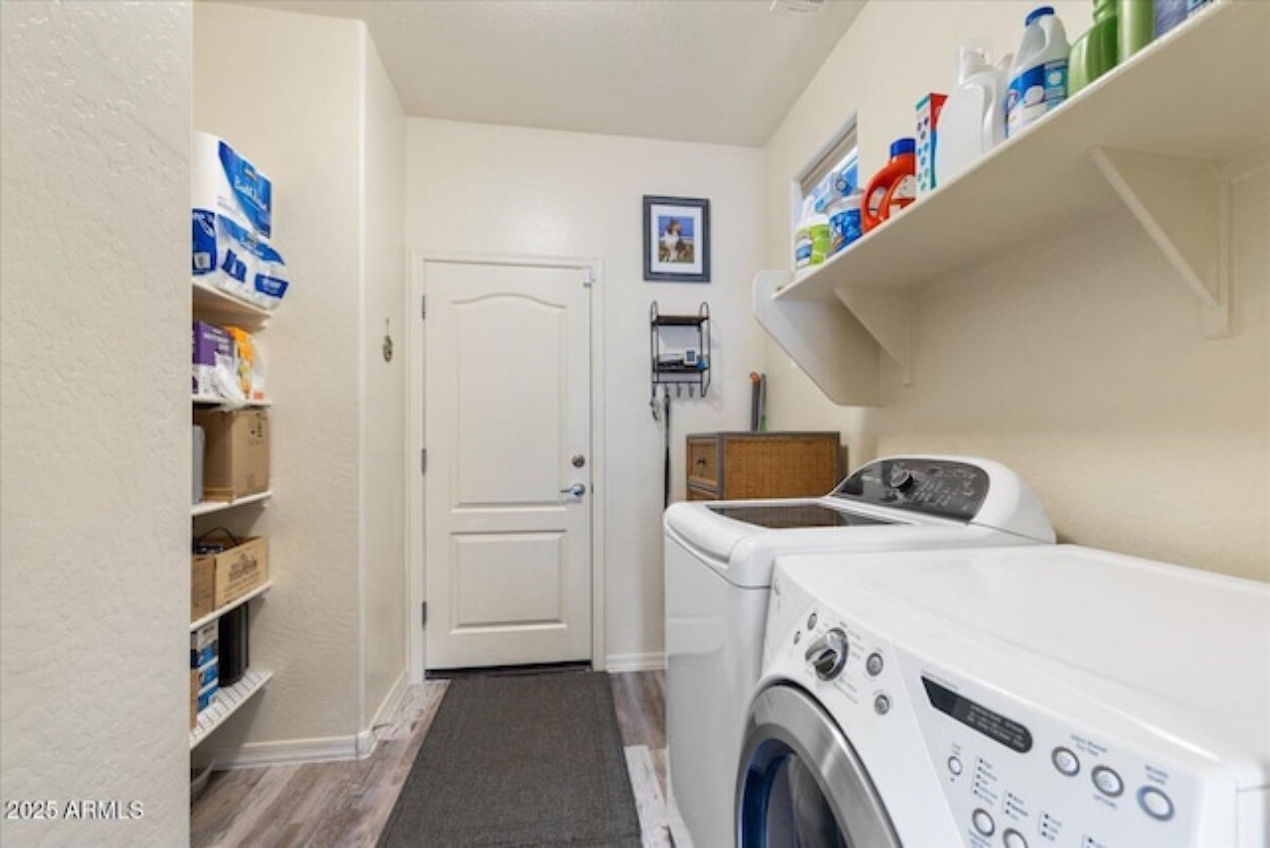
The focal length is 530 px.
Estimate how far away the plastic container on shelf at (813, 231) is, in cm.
146.5
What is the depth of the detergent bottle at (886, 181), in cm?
118.2
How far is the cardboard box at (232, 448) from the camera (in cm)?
161.4
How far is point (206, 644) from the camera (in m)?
1.597
